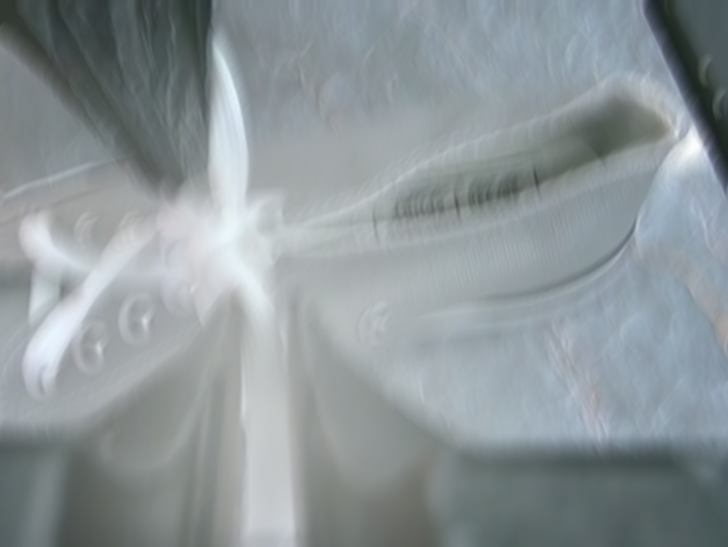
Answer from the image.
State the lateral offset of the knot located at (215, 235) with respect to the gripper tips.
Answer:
left: 1.1cm
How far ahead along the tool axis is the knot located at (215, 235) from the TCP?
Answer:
approx. 1.4cm
